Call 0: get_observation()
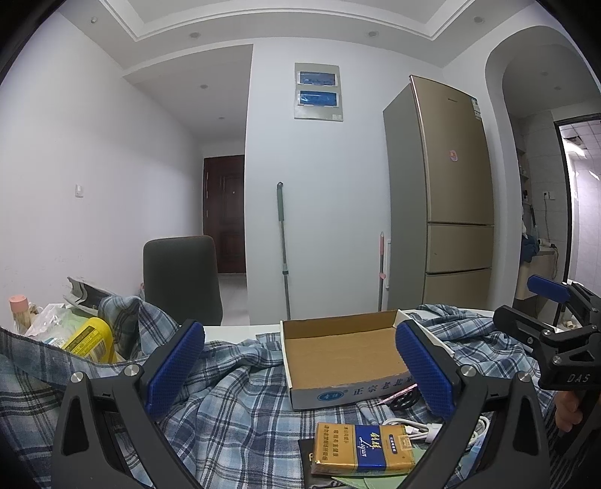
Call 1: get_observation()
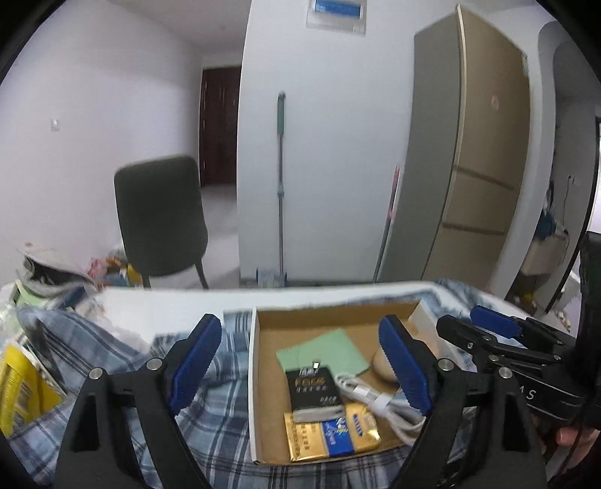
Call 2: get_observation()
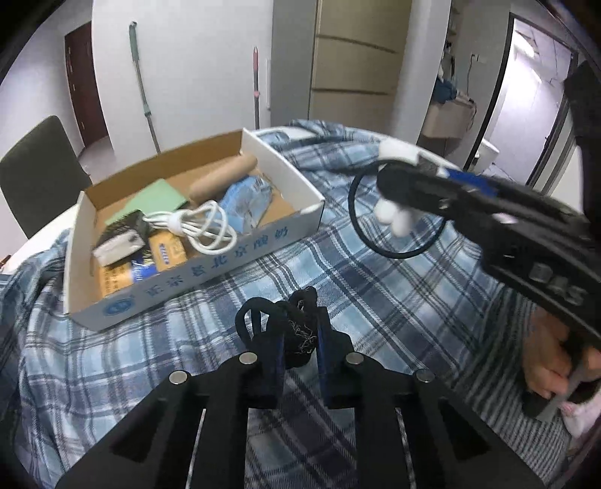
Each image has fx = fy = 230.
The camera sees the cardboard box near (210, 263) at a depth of 0.16 m.
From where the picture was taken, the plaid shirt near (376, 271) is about 0.20 m away.
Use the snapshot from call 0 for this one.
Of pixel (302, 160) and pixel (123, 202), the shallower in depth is pixel (302, 160).
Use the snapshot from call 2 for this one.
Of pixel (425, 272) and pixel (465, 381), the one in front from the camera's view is pixel (465, 381).
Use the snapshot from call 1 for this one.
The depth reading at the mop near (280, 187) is 1.22 m.
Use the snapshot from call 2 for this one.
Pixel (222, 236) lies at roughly 0.15 m from the camera.
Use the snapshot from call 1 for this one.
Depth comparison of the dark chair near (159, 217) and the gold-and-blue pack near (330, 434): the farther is the dark chair.
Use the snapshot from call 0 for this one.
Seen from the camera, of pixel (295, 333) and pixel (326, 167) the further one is pixel (326, 167).
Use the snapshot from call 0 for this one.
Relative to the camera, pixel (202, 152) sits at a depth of 3.73 m.
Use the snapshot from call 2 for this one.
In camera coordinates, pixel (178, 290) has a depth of 0.16 m.
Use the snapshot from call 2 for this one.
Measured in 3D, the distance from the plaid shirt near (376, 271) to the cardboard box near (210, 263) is 0.14 m.
